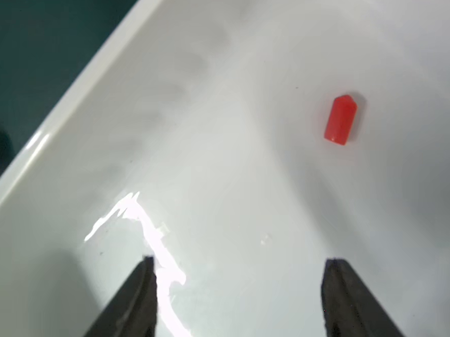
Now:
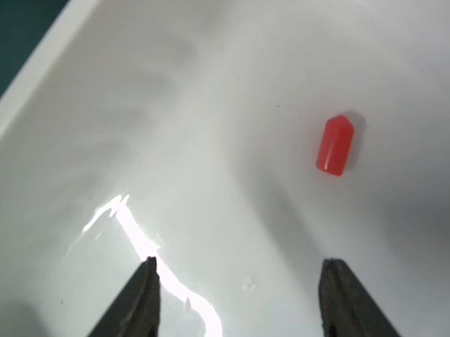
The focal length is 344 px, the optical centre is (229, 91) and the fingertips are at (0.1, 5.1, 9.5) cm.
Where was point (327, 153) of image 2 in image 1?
[333, 126]
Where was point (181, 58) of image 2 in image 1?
[218, 45]
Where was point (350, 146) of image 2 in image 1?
[352, 121]
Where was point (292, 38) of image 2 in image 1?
[310, 29]
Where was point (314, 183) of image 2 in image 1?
[325, 150]
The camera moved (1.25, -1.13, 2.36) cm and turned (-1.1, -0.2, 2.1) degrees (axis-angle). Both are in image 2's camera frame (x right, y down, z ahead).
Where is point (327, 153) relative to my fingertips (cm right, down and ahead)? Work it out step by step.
In image 1: (333, 126)
Lens distortion: small
Corrected for the turn = (333, 126) rotated by (1.1, 0.2, -2.1) degrees = (335, 116)
Disparity in y = 116 − 153 = -37 px
Pixels from centre = 116 − 91 = 25 px
Depth = (focal length × move down − pixels from centre × move ahead) ÷ disparity = (344 × (-1.13) − 25 × 2.36) ÷ (-37) = (-388.72 − 59) ÷ (-37) = -447.72 ÷ (-37) = 12.1 cm
Right of the camera = (x − centre x) × depth ÷ focal length = (327 − 229) × 12.1 ÷ 344 = 3.4 cm
Down from the camera = (y − centre y) × depth ÷ focal length = (153 − 91) × 12.1 ÷ 344 = 2.2 cm
From the fingertips = (right, down, depth) − fingertips = (3.4, 2.2, 12.1) − (0.1, 5.1, 9.5) = (3.3, -2.9, 2.6) cm
Between the fingers? no
